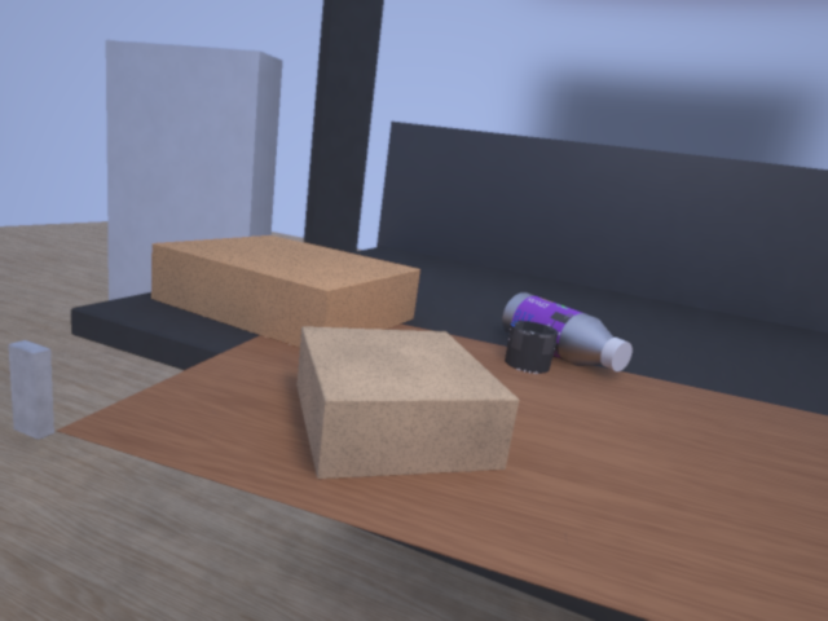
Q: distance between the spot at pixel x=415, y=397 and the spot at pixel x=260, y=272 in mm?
259
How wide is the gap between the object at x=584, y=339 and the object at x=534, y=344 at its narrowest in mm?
10
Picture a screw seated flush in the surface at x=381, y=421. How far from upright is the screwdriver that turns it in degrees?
90
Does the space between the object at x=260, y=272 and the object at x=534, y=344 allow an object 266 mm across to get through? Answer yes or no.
No.
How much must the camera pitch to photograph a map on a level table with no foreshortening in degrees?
75
